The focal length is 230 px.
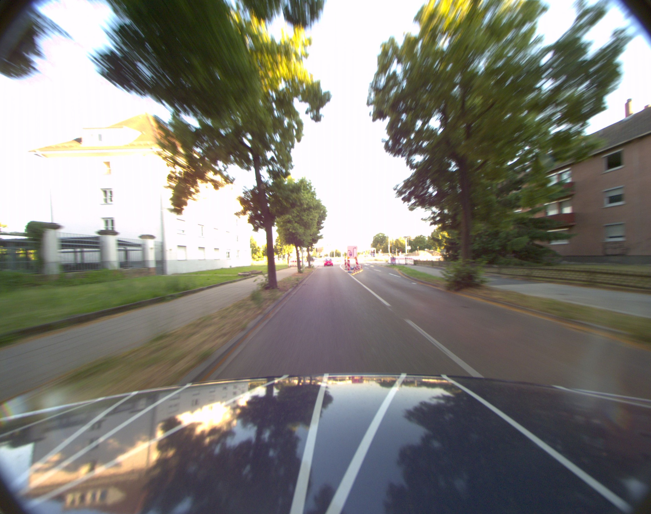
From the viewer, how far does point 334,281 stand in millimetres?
15283

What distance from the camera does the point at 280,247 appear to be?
225 feet

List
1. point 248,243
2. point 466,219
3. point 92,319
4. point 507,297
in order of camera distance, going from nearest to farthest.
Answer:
point 92,319 < point 507,297 < point 466,219 < point 248,243

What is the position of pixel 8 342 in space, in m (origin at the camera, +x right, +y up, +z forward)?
(-5.89, -1.54, 4.23)

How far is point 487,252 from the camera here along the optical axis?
19996 mm

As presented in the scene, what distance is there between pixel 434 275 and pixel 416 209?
25.7 feet

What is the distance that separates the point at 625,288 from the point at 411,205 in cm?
731

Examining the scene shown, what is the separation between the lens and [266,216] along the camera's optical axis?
10131mm

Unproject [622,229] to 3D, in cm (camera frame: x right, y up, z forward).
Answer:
(2243, 229, 1736)

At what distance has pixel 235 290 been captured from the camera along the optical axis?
11520mm

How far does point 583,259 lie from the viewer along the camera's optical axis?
19.9m

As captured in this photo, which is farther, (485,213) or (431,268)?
(431,268)

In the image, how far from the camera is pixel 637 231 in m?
16.4

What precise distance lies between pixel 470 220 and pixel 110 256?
21735mm

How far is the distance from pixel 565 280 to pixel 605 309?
4.21 meters

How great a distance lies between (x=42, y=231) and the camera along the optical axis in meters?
12.0

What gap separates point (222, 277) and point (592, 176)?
31.5m

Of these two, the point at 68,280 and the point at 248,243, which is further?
the point at 248,243

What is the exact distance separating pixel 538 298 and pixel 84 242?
1072 inches

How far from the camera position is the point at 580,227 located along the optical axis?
20102mm

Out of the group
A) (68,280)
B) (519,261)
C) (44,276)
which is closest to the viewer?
(44,276)

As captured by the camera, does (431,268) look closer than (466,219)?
No

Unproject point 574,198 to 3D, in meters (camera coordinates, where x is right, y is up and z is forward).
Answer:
(22.25, 5.50, 20.56)
